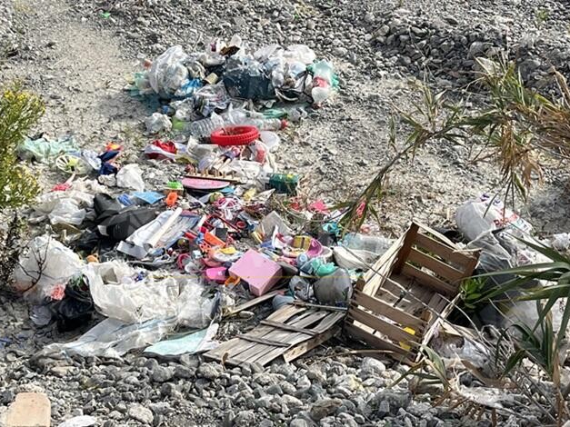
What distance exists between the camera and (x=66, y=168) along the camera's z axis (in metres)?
5.46

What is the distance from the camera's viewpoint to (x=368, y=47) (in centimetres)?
742

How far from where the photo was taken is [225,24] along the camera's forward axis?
7.76 metres

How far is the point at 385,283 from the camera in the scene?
4.26 m

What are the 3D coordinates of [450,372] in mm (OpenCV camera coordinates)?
(595, 575, 3048)

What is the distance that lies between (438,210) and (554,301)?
295 cm

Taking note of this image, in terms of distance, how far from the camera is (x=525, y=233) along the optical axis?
4.49 metres

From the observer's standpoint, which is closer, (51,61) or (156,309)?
(156,309)

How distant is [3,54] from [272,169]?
305cm

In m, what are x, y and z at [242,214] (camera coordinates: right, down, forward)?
(-0.25, 0.01, 4.94)

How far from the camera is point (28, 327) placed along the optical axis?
3.97 metres

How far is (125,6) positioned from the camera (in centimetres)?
784

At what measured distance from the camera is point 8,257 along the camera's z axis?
4.11m

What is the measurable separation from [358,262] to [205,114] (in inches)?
91.6

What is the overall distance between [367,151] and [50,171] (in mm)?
2215

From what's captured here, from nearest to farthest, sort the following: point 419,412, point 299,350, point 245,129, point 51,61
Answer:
point 419,412, point 299,350, point 245,129, point 51,61

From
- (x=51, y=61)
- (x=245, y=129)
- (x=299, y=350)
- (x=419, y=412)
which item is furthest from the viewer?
(x=51, y=61)

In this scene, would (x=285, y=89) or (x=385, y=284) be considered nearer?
(x=385, y=284)

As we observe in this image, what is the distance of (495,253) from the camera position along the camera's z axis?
426cm

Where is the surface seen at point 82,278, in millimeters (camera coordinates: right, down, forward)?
(-986, 316, 4020)

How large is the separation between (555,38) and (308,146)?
2.56m

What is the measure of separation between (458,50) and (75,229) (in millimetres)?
3889
